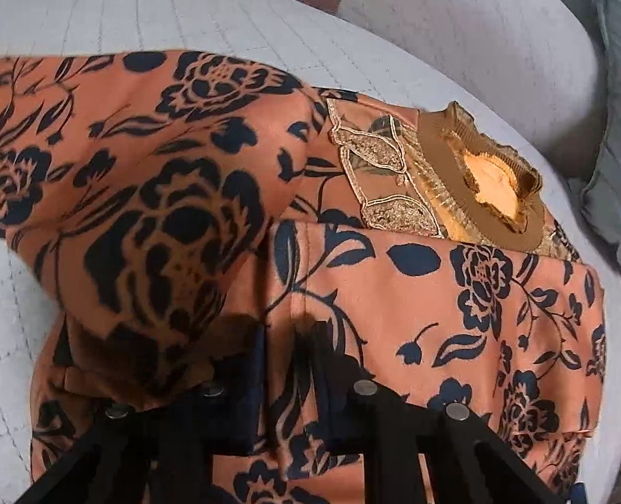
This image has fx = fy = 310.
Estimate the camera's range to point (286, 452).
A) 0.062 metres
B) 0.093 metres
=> B
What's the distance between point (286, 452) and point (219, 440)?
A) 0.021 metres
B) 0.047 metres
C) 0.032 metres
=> B
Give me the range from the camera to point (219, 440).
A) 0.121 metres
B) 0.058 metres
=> B
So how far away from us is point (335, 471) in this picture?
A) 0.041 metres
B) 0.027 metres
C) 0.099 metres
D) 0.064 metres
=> C
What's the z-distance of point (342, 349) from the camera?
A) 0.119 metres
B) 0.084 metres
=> A
